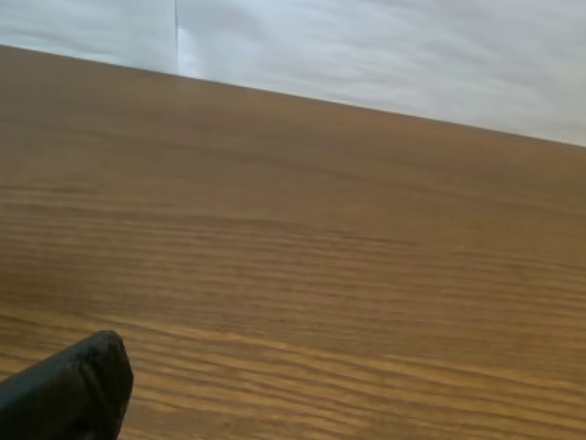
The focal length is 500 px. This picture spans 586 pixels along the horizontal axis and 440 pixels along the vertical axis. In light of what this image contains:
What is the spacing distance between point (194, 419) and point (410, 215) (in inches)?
9.86

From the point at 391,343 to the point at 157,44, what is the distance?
470 millimetres

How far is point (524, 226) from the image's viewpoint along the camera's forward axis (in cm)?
43.5

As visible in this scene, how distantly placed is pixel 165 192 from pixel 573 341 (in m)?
0.335

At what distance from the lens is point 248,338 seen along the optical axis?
1.021 ft

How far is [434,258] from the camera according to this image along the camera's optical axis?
0.388 metres

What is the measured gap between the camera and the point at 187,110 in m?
0.554

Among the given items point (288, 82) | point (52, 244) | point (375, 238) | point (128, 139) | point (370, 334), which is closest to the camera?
point (370, 334)

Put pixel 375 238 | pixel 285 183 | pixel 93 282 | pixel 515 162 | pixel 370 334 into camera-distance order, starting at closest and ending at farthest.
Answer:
pixel 370 334 < pixel 93 282 < pixel 375 238 < pixel 285 183 < pixel 515 162

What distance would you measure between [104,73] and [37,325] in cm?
38.2

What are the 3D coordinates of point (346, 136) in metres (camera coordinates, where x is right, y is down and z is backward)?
(0.060, -0.092, -0.543)

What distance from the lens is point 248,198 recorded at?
433 mm

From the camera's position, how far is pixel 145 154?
474mm

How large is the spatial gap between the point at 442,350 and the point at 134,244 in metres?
0.226

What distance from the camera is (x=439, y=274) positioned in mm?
371

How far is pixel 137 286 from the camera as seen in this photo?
0.340 meters

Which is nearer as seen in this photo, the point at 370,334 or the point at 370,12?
the point at 370,334

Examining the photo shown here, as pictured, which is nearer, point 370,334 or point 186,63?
point 370,334

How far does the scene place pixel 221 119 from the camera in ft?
1.790

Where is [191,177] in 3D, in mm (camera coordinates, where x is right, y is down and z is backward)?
(-87, -37, -451)

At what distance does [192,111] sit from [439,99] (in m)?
0.289

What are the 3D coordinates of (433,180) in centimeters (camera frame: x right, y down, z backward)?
(14.1, -4.0, -48.5)

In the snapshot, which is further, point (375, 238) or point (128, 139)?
point (128, 139)
